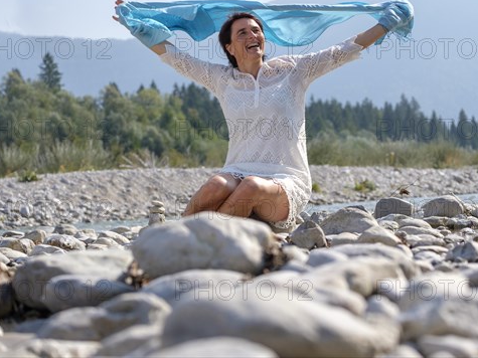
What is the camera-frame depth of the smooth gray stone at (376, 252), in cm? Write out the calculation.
Edges: (336, 245), (418, 274)
True size across the line of sight: about 29.6 cm
Size in the image = sqrt((418 - 336)^2 + (274 - 245)^2) = 87 px
Focal length: about 820 px
Depth = focal length * true size / size in the image = 820 * 29.6 / 87 = 279.0 cm
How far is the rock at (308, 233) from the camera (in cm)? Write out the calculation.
Edges: (289, 238), (326, 238)
True size across the line of sight: about 16.9 cm
Size in the image = 326 - 289 = 37 px
Depth = focal length * true size / size in the image = 820 * 16.9 / 37 = 374.5 cm
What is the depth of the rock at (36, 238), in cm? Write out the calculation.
Edges: (23, 237), (46, 237)
True size across the line of sight: about 15.6 cm
Size in the image = 46 - 23 = 23 px
Depth = focal length * true size / size in the image = 820 * 15.6 / 23 = 556.2 cm
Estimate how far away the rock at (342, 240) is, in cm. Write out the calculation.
Edges: (327, 240), (358, 236)
True size across the line of sight: about 14.4 cm
Size in the image = sqrt((358 - 327)^2 + (240 - 236)^2) = 31 px
Depth = focal length * true size / size in the image = 820 * 14.4 / 31 = 380.9 cm
